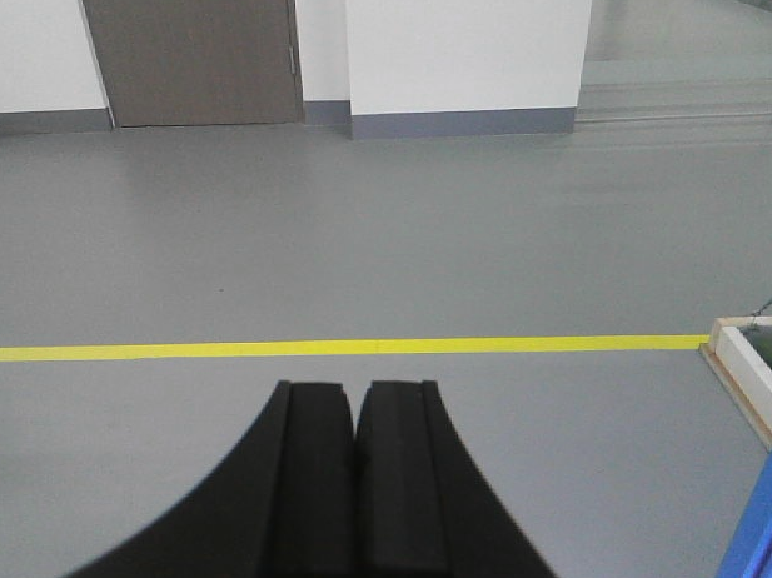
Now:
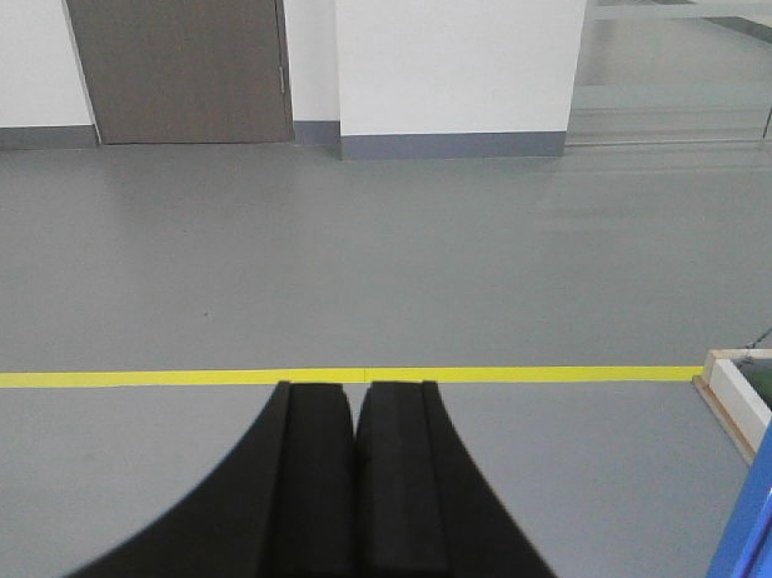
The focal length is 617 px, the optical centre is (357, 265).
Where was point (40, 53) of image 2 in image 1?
[53, 37]
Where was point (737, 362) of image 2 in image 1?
[743, 329]
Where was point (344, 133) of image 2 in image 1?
[355, 112]
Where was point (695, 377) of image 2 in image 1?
[701, 345]
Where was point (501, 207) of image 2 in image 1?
[511, 183]
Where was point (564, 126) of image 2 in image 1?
[575, 103]
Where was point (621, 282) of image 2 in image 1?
[630, 255]
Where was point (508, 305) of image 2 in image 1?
[517, 279]
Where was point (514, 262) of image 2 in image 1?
[524, 236]
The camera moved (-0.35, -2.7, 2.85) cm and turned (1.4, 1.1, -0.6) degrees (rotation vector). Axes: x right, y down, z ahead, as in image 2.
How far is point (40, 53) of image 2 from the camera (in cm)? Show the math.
Same point in image 1: (53, 37)
Lens distortion: small
With the camera's turn undone = (53, 37) rotated by (-1.4, -1.1, 0.6) degrees = (43, 49)
Shift in y = 49 - 53 = -4 px, too small to triangulate
Depth ≈ 270.7 cm
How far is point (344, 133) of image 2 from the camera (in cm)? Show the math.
Same point in image 1: (355, 112)
Lens distortion: small
With the camera's turn undone = (355, 112) rotated by (-1.4, -1.1, 0.6) degrees = (345, 128)
Shift in y = 128 - 133 = -5 px, too small to triangulate
Depth ≈ 262.2 cm
